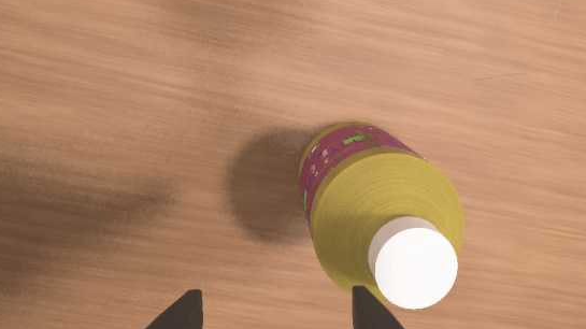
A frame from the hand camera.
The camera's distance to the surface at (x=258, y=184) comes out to 0.330 m.
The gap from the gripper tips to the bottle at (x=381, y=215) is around 0.064 m.
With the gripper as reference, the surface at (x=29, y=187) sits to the left.
